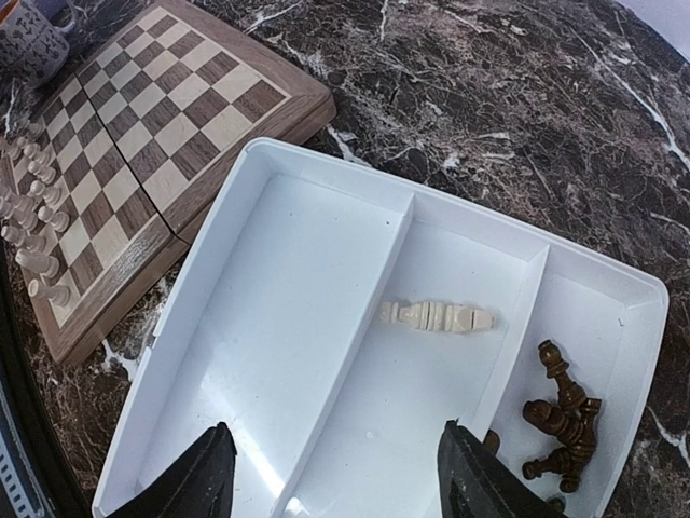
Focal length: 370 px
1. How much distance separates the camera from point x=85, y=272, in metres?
0.230 m
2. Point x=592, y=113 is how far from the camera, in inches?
9.0 in
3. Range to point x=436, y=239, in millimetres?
218 mm
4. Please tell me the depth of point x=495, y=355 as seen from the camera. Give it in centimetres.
19.4 cm
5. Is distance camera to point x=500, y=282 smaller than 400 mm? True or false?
True
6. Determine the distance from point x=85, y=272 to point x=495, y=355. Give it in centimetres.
28.2 cm
